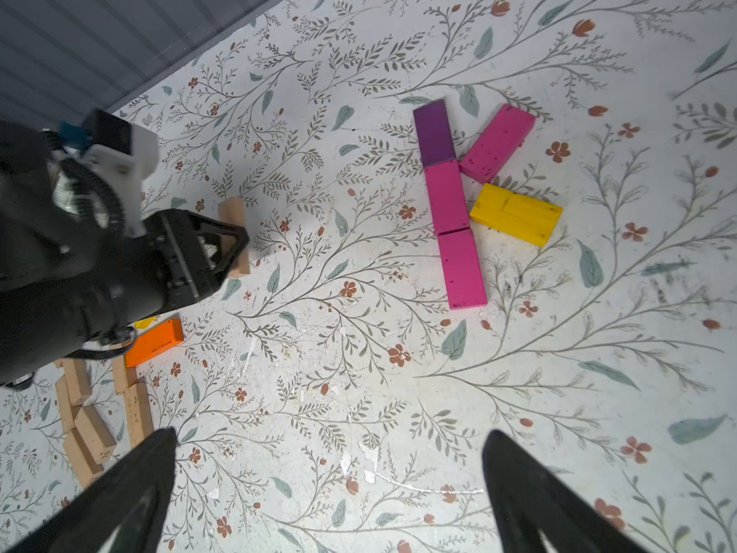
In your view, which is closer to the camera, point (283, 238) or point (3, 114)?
point (283, 238)

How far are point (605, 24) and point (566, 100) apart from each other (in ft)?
0.215

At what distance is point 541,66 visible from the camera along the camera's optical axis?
0.963ft

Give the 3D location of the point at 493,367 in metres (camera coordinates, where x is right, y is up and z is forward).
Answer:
(0.099, -0.068, 0.267)

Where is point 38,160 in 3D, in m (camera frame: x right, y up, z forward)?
(-0.141, 0.047, 0.116)

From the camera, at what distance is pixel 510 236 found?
0.280 metres

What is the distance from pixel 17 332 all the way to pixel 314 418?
232 mm

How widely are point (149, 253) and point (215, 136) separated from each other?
0.275 meters

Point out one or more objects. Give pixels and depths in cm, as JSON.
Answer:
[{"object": "pink blocks", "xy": [448, 196], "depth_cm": 28.5}]

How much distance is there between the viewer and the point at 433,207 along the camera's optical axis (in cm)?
28.8

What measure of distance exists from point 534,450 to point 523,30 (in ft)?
1.109

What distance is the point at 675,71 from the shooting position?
263 millimetres

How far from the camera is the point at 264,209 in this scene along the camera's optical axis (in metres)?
0.362

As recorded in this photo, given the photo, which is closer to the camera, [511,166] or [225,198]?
[511,166]

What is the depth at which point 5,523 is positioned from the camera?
1.356 feet

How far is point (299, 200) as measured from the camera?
34.9 centimetres

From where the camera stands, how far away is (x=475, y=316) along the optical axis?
10.90 inches

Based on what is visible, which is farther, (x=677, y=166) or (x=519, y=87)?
(x=519, y=87)
